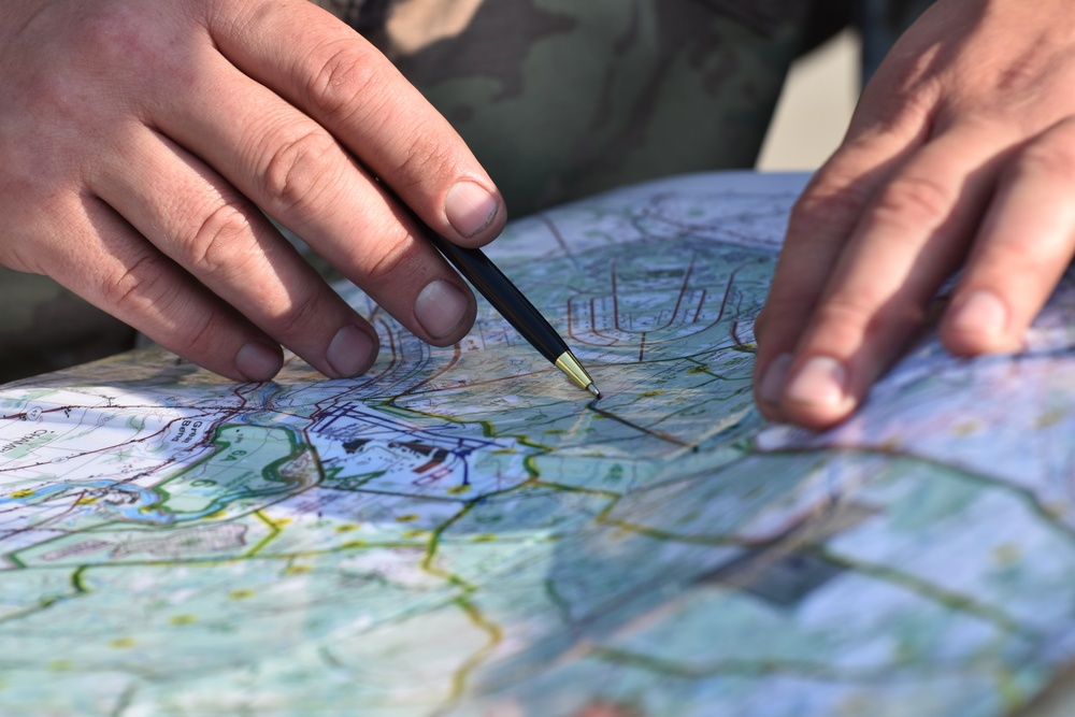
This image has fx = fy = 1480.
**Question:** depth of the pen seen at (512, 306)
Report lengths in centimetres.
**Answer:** 29.9

